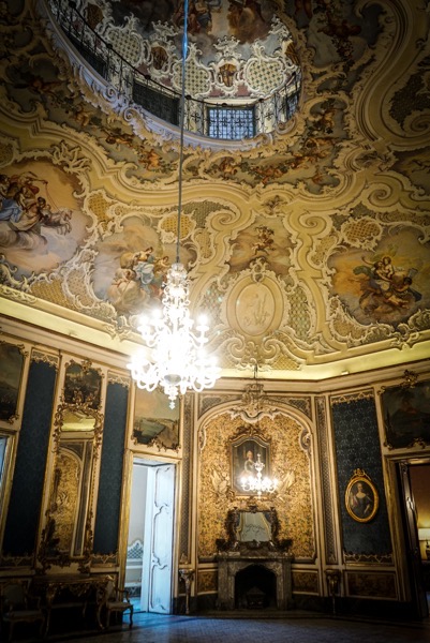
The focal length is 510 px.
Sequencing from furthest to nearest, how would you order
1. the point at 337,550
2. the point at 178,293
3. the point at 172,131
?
1. the point at 337,550
2. the point at 172,131
3. the point at 178,293

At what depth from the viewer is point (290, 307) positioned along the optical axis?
12656mm

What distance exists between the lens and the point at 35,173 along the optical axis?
360 inches

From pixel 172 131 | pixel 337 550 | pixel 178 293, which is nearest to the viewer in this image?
pixel 178 293

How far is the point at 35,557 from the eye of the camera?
8.46 m

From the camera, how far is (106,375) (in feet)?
34.6

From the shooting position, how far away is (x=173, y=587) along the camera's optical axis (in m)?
10.3

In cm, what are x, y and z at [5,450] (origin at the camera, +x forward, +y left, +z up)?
(853, 350, -216)

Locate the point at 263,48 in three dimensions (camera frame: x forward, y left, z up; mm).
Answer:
(9930, -940, 5317)

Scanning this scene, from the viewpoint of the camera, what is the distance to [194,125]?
10.0 metres

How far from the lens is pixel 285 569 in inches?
430

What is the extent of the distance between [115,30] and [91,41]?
704 mm

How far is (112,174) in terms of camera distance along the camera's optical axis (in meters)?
9.69

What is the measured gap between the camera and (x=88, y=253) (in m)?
10.4

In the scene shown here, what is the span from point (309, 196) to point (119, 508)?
732cm

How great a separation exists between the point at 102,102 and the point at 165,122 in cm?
120

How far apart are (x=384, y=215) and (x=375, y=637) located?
7.70 meters

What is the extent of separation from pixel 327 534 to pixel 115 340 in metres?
6.31

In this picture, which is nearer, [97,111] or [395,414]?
[97,111]

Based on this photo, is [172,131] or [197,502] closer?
[172,131]

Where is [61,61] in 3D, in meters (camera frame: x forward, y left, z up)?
(7.39, 2.22, 3.77)

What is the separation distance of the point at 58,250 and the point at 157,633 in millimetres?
7002

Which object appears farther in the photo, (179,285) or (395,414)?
(395,414)
